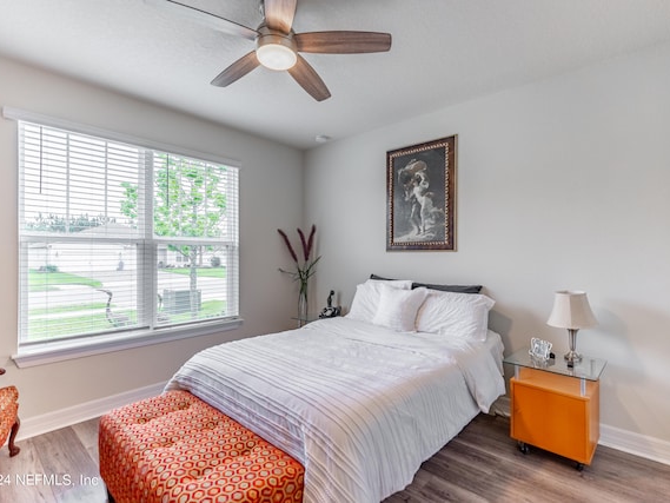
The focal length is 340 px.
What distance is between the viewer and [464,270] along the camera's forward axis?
9.96ft

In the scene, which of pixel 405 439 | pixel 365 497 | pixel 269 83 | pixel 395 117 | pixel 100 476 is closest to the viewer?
pixel 365 497

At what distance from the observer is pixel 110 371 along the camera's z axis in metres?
2.91

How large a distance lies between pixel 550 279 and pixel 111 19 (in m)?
3.34

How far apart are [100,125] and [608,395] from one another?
14.2 feet

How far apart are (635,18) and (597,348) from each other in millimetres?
2053

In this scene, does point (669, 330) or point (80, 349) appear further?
point (80, 349)

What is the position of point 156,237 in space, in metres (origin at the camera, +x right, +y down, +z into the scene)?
(-1.64, -0.13, 3.20)

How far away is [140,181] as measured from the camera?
3094 millimetres

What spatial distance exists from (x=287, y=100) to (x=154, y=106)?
1235 millimetres

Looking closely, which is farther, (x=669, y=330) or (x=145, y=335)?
(x=145, y=335)

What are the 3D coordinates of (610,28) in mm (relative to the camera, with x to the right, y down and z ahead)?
(1649, -1331, 2004)

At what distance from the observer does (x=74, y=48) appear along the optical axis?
2301mm

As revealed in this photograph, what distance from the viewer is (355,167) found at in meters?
3.93

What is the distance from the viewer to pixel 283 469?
4.51 ft

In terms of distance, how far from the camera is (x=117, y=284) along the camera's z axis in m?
2.98

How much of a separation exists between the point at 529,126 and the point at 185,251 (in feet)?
10.6

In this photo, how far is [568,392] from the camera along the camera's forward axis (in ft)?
6.61

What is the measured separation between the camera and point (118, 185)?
9.74 ft

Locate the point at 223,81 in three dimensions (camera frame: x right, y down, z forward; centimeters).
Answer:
(-72, -110, 225)

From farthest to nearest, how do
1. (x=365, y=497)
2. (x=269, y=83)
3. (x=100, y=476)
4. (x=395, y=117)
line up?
(x=395, y=117), (x=269, y=83), (x=100, y=476), (x=365, y=497)

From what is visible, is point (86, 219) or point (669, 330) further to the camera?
point (86, 219)

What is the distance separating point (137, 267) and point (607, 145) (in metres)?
3.82
